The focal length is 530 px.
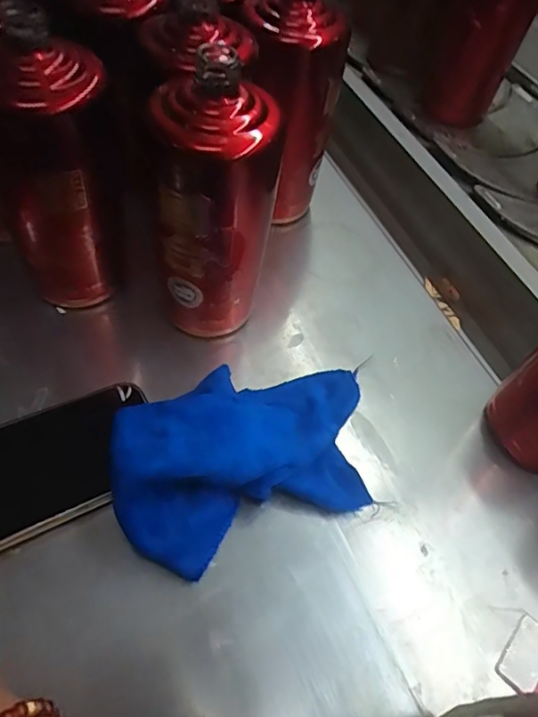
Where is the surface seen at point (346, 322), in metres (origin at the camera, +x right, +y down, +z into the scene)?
(0.064, -0.030, 0.439)

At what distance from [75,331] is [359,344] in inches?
9.10

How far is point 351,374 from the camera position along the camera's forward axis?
1.356ft

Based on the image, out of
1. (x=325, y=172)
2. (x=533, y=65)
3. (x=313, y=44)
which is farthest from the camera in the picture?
(x=533, y=65)

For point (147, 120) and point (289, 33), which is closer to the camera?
point (147, 120)

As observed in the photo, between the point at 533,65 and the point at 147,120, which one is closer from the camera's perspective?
the point at 147,120

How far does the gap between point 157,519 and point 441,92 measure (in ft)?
1.66

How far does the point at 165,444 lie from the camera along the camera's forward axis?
0.31 m

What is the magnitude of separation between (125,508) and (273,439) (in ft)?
0.32

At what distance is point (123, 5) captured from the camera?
13.08 inches

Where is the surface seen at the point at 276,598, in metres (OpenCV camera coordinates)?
(0.004, 0.140, 0.311)

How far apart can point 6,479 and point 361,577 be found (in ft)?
0.77

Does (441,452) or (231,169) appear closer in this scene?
(231,169)

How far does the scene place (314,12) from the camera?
365 mm

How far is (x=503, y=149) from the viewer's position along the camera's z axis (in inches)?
21.22

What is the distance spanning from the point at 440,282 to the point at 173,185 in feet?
0.97

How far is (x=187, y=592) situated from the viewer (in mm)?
309

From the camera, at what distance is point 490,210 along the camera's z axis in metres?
0.49

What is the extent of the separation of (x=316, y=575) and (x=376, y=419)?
123mm

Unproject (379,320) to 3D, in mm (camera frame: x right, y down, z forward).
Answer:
(93, -32, 445)

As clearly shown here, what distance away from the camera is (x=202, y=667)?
29.0 cm

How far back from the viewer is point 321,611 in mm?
311

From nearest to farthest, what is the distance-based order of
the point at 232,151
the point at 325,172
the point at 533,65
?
the point at 232,151
the point at 325,172
the point at 533,65
